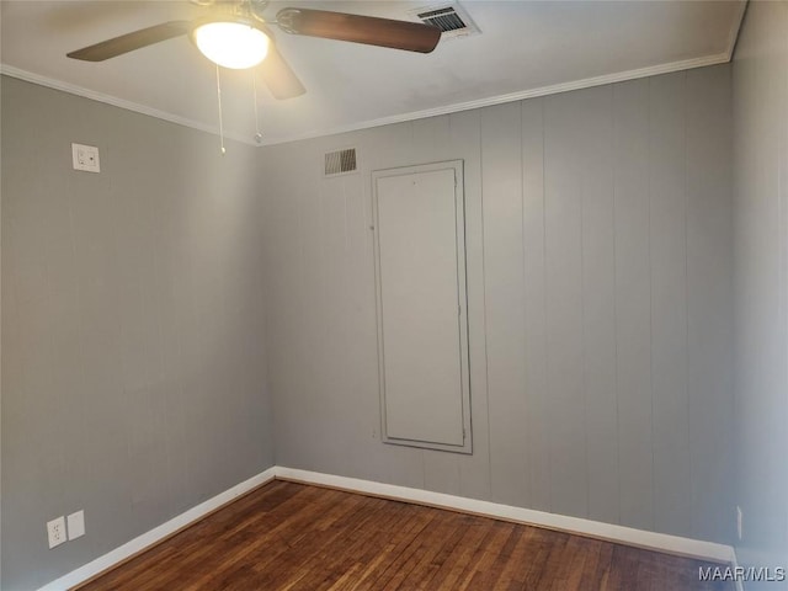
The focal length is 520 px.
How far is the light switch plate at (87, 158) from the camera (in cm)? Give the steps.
Endpoints: (85, 144), (85, 172)
Physical span ≈ 13.5 cm
Span in pixels = 172 - 144 = 28 px
Distance = focal length × physical span / span in pixels = 520 × 13.5 / 28 = 250.7 cm
